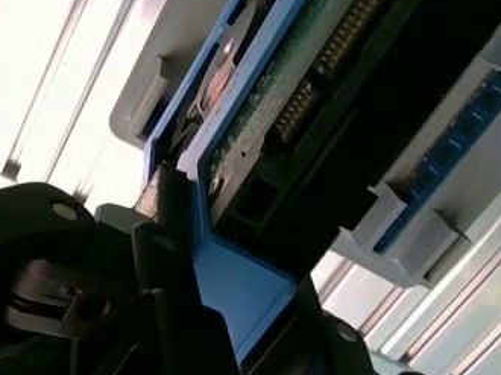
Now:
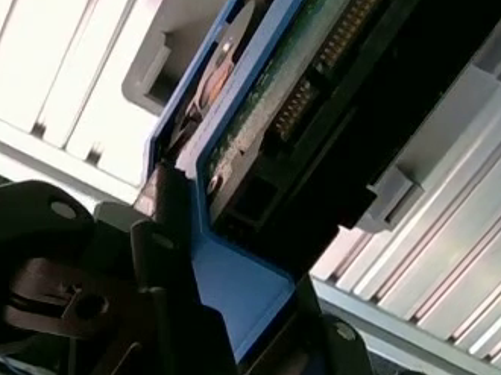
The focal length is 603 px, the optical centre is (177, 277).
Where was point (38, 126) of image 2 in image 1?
[12, 164]
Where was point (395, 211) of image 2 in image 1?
[436, 267]
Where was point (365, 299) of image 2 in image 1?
[394, 359]
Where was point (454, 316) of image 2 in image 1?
out of view
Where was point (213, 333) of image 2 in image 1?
on the gripper
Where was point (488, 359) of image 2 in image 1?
out of view
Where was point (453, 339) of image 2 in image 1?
out of view
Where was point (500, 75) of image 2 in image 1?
out of view
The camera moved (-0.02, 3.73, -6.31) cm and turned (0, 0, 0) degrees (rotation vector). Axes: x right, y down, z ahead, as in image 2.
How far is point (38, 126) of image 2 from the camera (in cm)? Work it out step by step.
In image 1: (12, 164)
Lens distortion: small
With the camera's turn undone = (12, 164) rotated by (0, 0, 0) degrees = (12, 164)
Disparity in y = 164 − 126 = 38 px
Pixels from centre = 164 − 277 = -113 px
Depth = (focal length × move down − pixels from centre × move ahead) ÷ disparity = (603 × 3.73 − (-113) × (-6.31)) ÷ 38 = (2249.19 − 713.03) ÷ 38 = 1536.16 ÷ 38 = 40.4 cm
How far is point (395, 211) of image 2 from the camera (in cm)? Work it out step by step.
In image 1: (436, 267)
Lens distortion: small
With the camera's turn undone = (436, 267) rotated by (0, 0, 0) degrees = (436, 267)
Disparity in y = 267 − 211 = 56 px
Pixels from centre = 267 − 277 = -10 px
Depth = (focal length × move down − pixels from centre × move ahead) ÷ disparity = (603 × 3.73 − (-10) × (-6.31)) ÷ 56 = (2249.19 − 63.1) ÷ 56 = 2186.09 ÷ 56 = 39.0 cm
